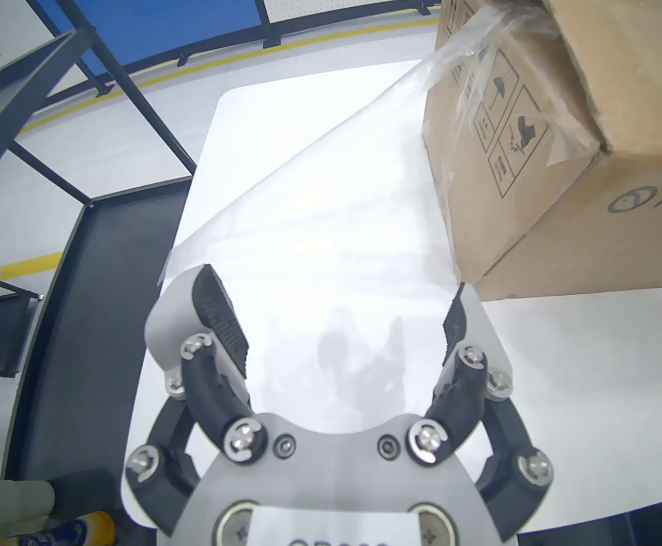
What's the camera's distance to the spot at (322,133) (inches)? about 13.5 inches
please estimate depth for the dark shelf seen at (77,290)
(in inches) about 21.0 inches
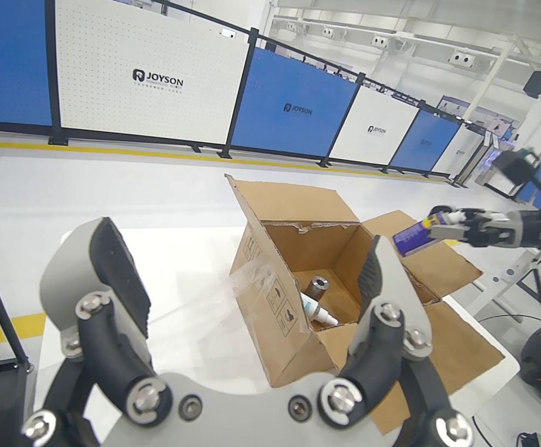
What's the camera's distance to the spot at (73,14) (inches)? about 59.9 inches
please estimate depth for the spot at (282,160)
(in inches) about 125.9 inches
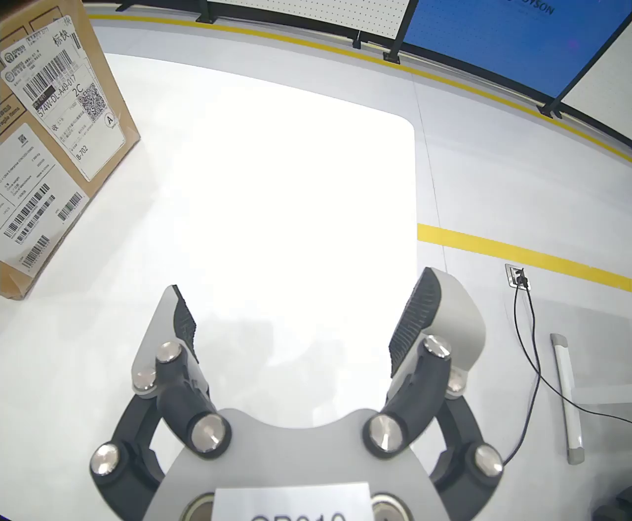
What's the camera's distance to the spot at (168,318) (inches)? about 3.7 inches
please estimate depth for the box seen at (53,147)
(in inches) about 7.8 inches
